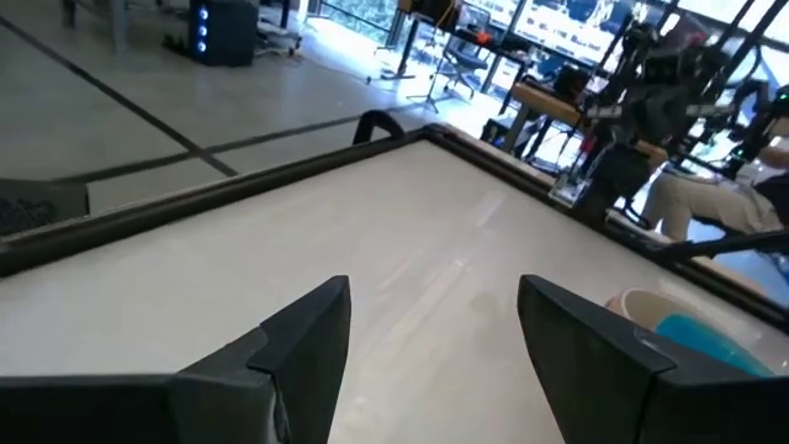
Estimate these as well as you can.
(1) How far left/right must the TCP travel to sit in line with the blue bowl at (683, 328)? Answer in a sentence.
Solution: Centering the tool tip on the blue bowl at (683, 328) calls for a sideways translation of 25.6cm to the right.
(2) Gripper-frame vertical error to the blue bowl at (683, 328)? Answer in a sentence.
Solution: The vertical component of the blue bowl at (683, 328)'s offset from the gripper axis, in the wrist image, is 16.1cm down.
(3) Along the gripper's forward direction, how far do the fingertips have left to the blue bowl at (683, 328)? Answer in a sentence.
Solution: The axial distance from the jaws to the blue bowl at (683, 328) is 21.9cm.
